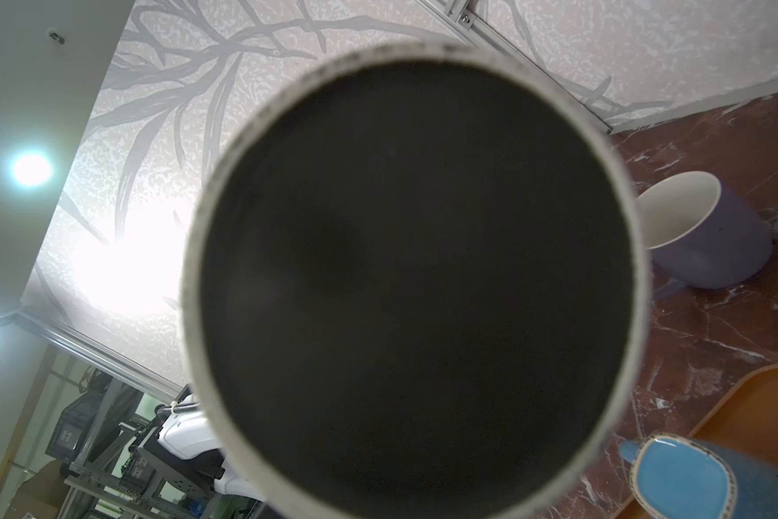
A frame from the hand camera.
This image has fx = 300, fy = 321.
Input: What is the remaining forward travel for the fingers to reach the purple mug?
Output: 7.5 in.
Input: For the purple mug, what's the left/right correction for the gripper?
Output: Right by 12.4 in.
